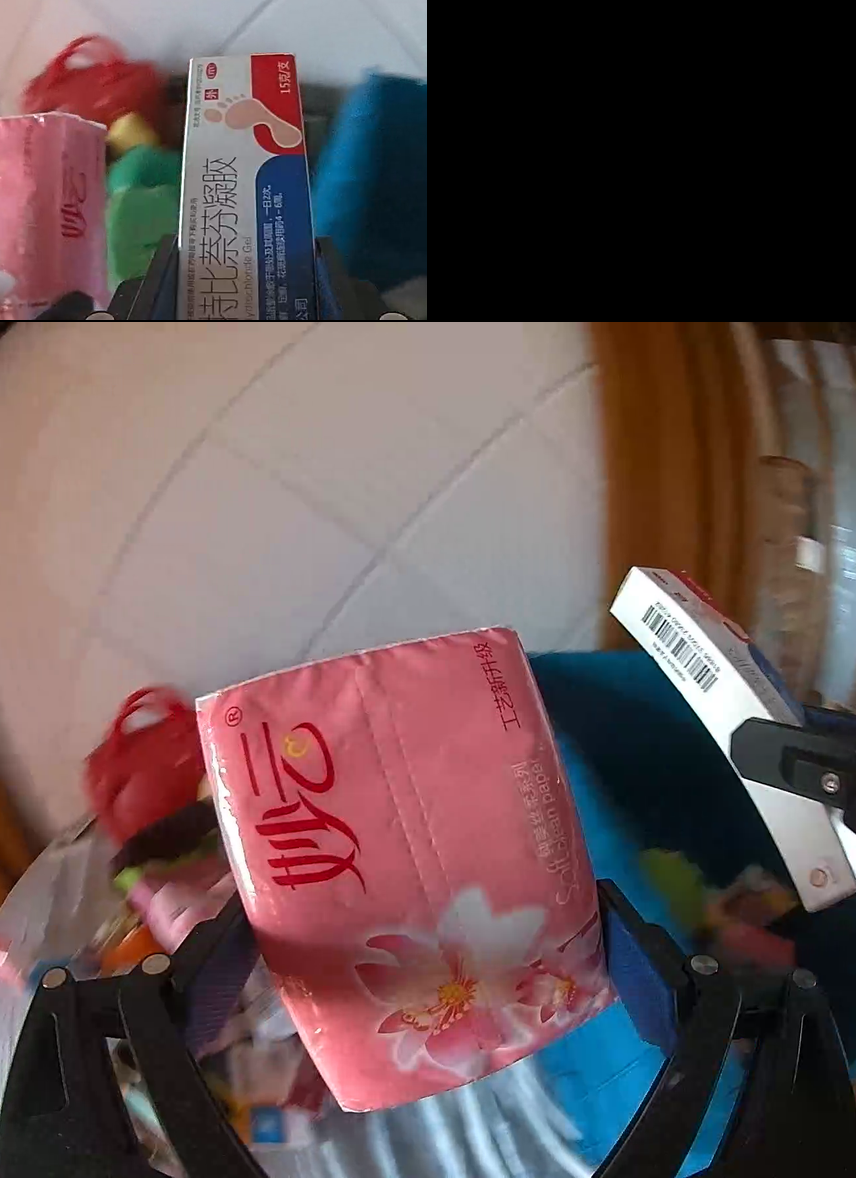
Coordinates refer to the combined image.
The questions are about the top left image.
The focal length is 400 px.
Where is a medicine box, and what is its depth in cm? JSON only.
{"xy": [246, 251], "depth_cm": 11.6}
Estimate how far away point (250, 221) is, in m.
0.120
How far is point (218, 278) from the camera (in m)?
0.114
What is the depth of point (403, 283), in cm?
54.2
